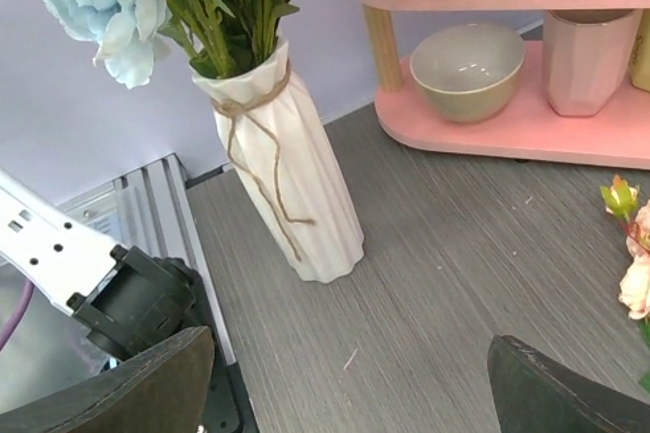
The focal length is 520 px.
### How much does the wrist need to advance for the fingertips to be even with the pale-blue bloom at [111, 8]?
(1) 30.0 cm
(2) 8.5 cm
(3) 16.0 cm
3

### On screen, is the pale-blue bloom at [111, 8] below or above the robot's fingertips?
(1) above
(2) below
1

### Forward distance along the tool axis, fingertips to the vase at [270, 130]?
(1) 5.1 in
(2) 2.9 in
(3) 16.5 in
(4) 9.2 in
4

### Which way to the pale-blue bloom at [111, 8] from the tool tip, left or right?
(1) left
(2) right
1

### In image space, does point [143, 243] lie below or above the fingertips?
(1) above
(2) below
1

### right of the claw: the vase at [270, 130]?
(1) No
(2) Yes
1

